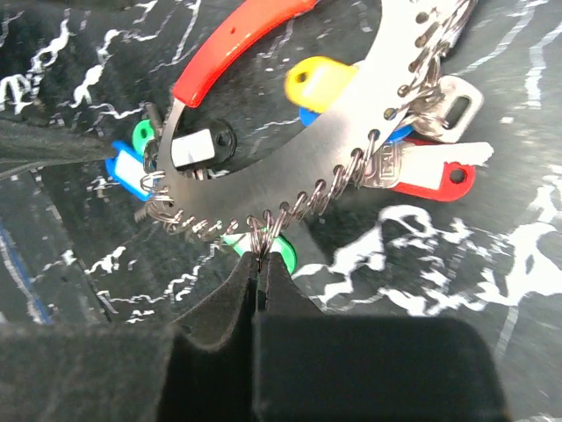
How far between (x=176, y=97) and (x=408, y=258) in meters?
0.13

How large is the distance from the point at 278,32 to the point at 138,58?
0.09 meters

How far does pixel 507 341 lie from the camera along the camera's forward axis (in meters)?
0.15

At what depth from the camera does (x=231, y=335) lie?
0.07m

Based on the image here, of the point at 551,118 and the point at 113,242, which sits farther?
the point at 113,242

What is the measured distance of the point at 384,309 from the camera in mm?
174

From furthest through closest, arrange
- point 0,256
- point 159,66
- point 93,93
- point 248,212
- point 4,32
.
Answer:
point 0,256 > point 4,32 > point 93,93 > point 159,66 > point 248,212

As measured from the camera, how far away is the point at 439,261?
160 millimetres

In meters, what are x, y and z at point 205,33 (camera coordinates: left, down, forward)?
(0.037, -0.087, 0.188)

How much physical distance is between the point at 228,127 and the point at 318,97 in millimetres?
54

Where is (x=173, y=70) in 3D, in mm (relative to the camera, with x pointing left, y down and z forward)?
(56, -73, 200)

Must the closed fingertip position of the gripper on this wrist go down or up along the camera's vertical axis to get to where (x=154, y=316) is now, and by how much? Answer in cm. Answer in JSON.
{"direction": "down", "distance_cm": 4.8}

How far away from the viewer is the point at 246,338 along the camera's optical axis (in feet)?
0.28

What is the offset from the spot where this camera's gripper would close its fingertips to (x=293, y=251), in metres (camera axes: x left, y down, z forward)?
(-0.014, 0.001, 0.039)

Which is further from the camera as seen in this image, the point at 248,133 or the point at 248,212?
the point at 248,133

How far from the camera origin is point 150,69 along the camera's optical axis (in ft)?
0.68

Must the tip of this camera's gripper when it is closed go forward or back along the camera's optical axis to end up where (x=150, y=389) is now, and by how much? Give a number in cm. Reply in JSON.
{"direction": "back", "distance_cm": 11.4}

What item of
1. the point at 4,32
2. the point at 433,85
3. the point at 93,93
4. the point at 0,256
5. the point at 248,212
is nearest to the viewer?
the point at 433,85

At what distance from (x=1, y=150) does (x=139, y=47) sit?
11.3 centimetres

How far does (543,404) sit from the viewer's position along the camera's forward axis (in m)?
0.15

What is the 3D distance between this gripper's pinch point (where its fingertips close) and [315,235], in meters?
0.04

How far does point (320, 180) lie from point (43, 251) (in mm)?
239

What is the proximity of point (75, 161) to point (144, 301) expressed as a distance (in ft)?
0.45

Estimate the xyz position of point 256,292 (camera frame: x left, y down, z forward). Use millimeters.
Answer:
(8, 26, 121)

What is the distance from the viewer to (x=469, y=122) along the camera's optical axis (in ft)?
0.48

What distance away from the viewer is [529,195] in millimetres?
142

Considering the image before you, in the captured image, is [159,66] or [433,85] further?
[159,66]
